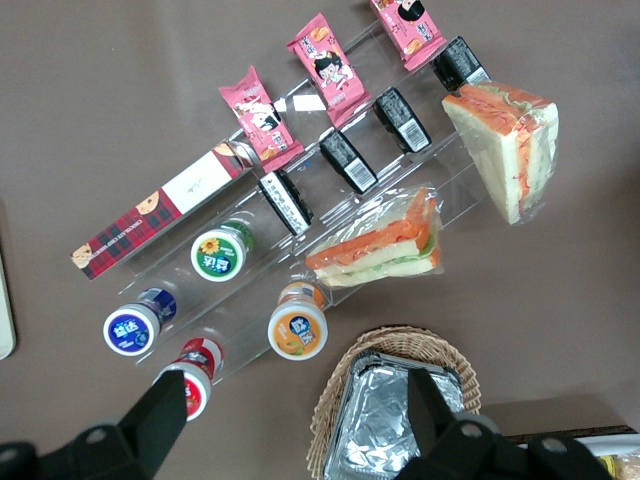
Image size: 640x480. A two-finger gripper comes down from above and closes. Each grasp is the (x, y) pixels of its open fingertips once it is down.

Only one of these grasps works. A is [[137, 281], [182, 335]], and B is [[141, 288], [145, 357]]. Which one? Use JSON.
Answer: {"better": "B", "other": "slips"}

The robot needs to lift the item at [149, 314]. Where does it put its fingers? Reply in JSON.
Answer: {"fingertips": [[117, 298], [165, 349]]}

